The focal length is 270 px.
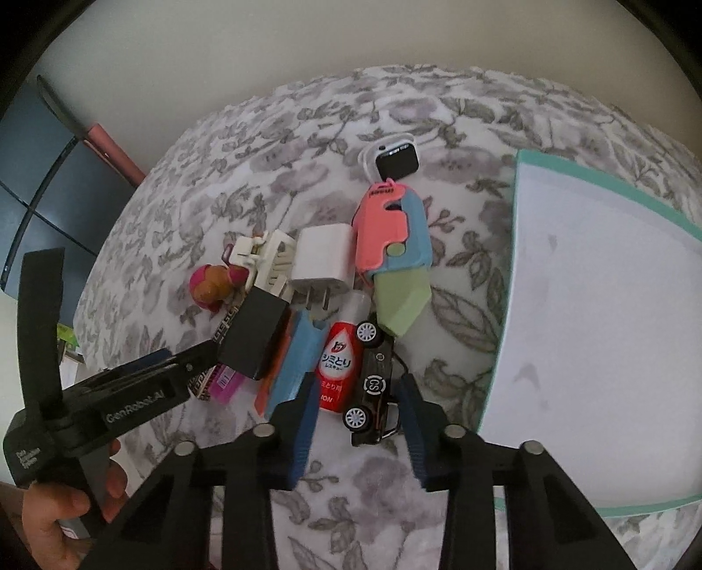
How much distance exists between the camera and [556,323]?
13.0cm

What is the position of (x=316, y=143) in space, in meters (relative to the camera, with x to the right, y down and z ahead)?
(-0.044, -0.186, 0.260)

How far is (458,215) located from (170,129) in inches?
42.69

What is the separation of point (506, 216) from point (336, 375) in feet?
0.526

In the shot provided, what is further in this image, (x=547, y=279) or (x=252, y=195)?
(x=252, y=195)

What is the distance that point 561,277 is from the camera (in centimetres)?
13.7

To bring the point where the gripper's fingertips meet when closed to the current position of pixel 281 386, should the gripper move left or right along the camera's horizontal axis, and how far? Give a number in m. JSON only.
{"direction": "left", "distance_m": 0.042}

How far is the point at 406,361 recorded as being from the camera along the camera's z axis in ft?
0.507

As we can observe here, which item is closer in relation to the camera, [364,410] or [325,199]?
[364,410]

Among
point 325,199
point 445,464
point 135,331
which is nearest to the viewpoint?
point 445,464

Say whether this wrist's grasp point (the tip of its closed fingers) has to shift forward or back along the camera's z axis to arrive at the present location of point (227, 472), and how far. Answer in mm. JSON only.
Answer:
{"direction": "back", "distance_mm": 67}

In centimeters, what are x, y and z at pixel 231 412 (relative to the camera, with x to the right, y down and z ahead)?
(-9.3, 7.7, 17.6)

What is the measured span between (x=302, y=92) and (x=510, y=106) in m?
0.351

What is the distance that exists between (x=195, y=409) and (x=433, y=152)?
0.306 m

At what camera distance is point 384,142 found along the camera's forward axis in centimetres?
21.2

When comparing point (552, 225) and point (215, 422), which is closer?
point (552, 225)

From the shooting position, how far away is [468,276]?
16.1 centimetres

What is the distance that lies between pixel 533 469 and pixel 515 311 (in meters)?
0.108

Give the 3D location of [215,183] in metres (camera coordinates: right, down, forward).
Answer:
(-0.187, -0.167, 0.297)

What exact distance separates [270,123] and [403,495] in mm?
481

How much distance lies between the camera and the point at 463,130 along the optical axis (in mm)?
210

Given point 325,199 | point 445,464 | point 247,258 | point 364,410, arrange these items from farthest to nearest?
point 325,199 > point 247,258 > point 364,410 > point 445,464

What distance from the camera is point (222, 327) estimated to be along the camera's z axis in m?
0.191

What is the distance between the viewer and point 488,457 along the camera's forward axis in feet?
0.204

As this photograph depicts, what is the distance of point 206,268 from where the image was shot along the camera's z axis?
0.194m

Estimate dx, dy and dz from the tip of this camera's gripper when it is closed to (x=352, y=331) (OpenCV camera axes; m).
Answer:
(-0.003, -0.024, 0.024)

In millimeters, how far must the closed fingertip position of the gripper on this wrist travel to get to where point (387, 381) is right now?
14
